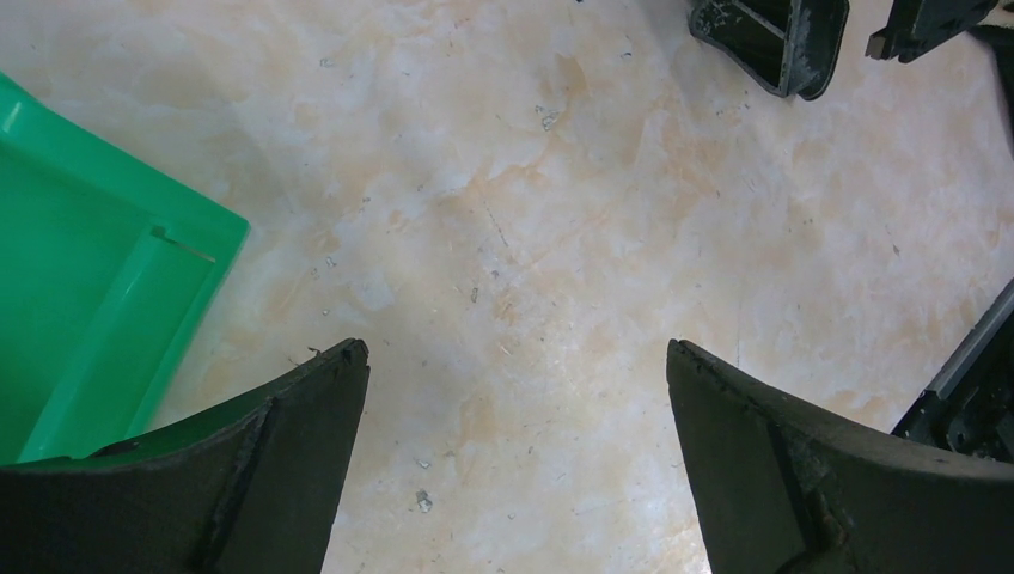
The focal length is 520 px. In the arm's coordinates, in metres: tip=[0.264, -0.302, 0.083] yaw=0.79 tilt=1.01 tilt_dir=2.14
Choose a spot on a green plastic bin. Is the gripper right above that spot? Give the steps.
Green plastic bin: at (75, 377)
Where the gripper would land: (459, 350)
Offset right in the picture ≈ -0.113 m
Offset up in the picture ≈ -0.007 m
Picture right, in the arm's axes = (cos(yaw), sin(yaw)) = (cos(0.79), sin(0.79)) = (0.704, 0.710)
Picture up, in the arm's axes = (-sin(yaw), cos(yaw)) = (-0.710, 0.704)
Move = offset right × picture right + offset up × picture up = -0.113 × (0.704, 0.710) + (-0.007) × (-0.710, 0.704) = (-0.075, -0.085) m
Goal = tip + move = (0.264, -0.302) + (-0.075, -0.085) = (0.189, -0.387) m
Distance to move = √((-0.075)² + (-0.085)²) = 0.113 m
Lined up (within 0.02 m)? 0.113 ≥ 0.02, so no
